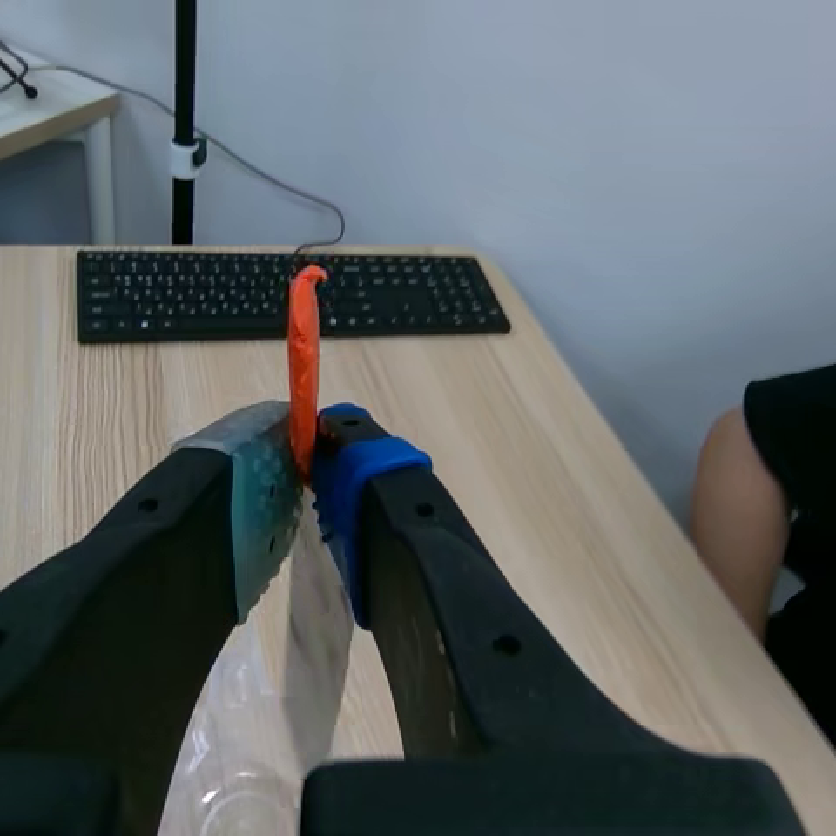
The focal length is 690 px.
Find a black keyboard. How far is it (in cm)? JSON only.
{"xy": [136, 296], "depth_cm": 60.3}
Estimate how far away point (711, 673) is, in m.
0.476
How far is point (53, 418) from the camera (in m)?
0.514
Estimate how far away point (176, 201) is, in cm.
70.9
